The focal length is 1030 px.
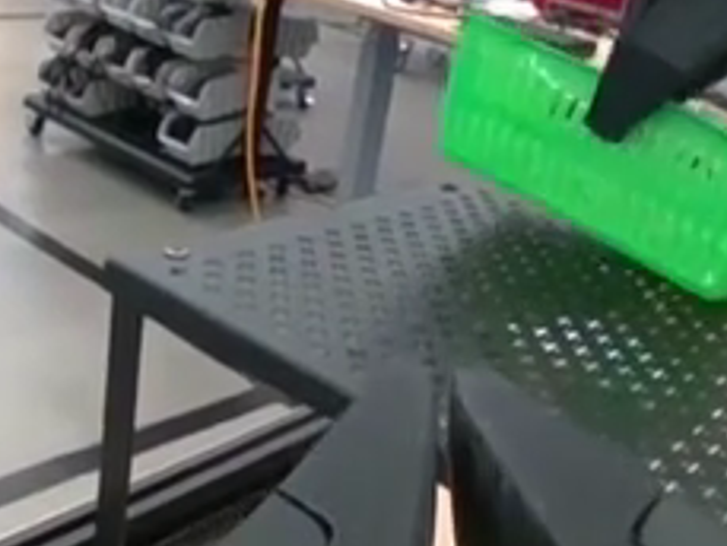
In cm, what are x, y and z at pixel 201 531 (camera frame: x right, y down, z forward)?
(-6.8, 10.9, 43.5)

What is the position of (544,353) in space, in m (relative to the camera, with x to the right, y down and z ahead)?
(0.059, 0.026, 0.336)

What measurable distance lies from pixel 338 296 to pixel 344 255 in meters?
0.041

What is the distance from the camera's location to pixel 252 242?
0.380 m

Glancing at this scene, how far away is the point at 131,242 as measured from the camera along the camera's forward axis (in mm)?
2820

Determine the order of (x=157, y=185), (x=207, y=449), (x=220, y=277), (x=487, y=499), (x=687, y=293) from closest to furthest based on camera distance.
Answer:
(x=487, y=499), (x=220, y=277), (x=687, y=293), (x=207, y=449), (x=157, y=185)

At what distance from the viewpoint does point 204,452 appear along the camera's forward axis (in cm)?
45.8

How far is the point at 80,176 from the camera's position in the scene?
10.625 ft

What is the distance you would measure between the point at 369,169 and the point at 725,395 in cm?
275.8

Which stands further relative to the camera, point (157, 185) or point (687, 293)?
point (157, 185)

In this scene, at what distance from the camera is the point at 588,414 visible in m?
0.304

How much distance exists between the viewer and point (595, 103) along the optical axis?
37.2 cm

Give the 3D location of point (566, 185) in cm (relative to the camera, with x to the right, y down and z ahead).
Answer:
(8.0, -3.5, 40.9)

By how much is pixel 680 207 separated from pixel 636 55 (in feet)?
0.216

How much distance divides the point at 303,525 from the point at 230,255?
30.1 centimetres

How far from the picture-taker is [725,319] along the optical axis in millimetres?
388

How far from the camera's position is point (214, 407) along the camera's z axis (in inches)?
83.31

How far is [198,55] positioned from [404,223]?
2711 millimetres

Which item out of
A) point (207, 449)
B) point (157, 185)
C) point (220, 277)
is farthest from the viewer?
point (157, 185)

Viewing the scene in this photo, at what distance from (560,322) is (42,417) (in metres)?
1.812

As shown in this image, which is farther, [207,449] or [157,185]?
[157,185]

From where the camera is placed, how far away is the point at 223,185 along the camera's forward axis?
3228 mm

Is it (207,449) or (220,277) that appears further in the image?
(207,449)
